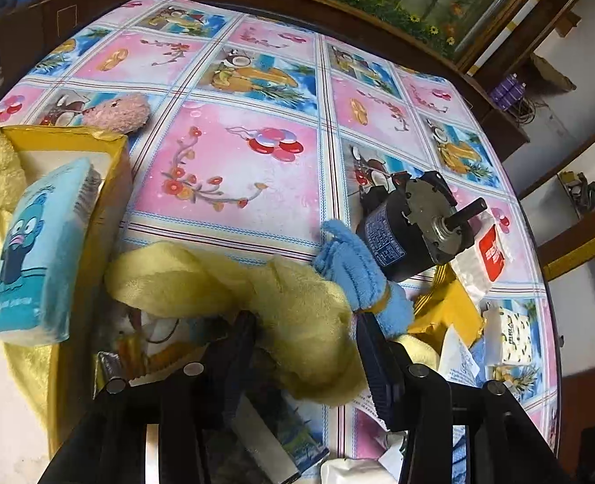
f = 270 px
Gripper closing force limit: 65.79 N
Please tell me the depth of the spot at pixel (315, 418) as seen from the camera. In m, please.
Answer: around 0.129 m
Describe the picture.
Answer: Black gripper fingers reach over a cluttered table with a patterned cloth, a yellow cloth, a blue cloth, a black motor, packets and a yellow-edged box.
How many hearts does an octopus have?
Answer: An octopus has three hearts.
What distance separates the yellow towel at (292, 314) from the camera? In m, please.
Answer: around 0.114 m
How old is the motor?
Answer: The photo doesn't show how old the motor is.
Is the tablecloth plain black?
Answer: No, it has a colorful pattern with pink panels and flowers.
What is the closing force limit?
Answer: 65.79 N
